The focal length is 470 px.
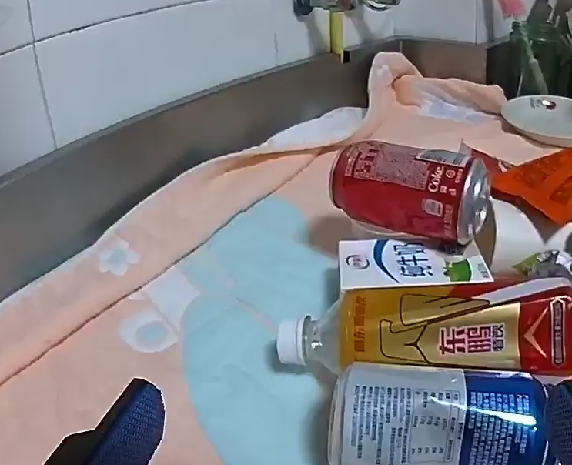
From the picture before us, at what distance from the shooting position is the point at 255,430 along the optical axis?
26.9 cm

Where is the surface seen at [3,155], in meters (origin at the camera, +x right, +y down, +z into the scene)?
(-0.261, -0.071, 0.376)

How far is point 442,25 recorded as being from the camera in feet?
2.483

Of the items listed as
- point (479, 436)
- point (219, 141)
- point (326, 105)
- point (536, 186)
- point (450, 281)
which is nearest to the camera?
point (479, 436)

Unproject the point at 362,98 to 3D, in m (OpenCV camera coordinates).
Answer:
(0.122, -0.219, 0.748)

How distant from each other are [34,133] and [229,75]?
25.6 cm

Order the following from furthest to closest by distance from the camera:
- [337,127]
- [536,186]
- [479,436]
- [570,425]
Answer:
[337,127] → [536,186] → [479,436] → [570,425]

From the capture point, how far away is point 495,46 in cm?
71.5

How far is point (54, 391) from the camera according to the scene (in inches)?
12.08

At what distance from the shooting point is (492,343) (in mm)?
237

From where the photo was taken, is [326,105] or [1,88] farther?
[326,105]

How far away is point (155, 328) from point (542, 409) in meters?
0.283

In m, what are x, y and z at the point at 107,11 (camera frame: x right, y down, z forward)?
(-0.183, -0.217, 0.412)

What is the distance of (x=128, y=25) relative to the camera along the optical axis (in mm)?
437

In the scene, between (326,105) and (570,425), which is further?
(326,105)

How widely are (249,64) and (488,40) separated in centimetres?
45.3

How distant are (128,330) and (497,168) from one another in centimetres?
33.9

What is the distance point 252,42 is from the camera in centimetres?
57.6

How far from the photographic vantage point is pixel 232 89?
0.548m

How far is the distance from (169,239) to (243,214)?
0.304ft

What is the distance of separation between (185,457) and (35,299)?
0.207 m

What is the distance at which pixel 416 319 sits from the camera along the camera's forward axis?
0.250m
